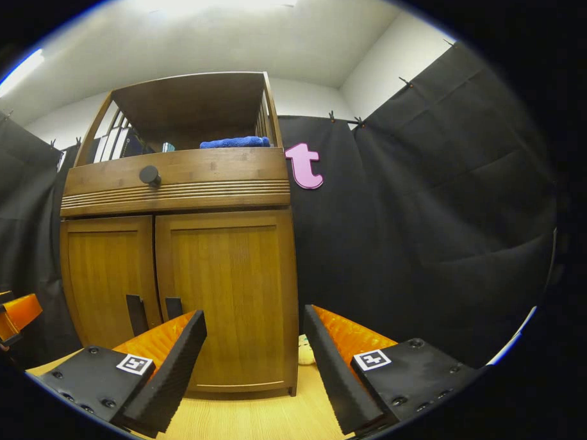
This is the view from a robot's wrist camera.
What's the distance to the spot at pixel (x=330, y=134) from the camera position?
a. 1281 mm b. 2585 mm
a. 1281 mm
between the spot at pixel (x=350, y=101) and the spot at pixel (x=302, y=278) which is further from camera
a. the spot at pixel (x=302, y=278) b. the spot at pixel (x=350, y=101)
b. the spot at pixel (x=350, y=101)
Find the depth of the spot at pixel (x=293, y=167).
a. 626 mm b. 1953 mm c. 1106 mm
c. 1106 mm
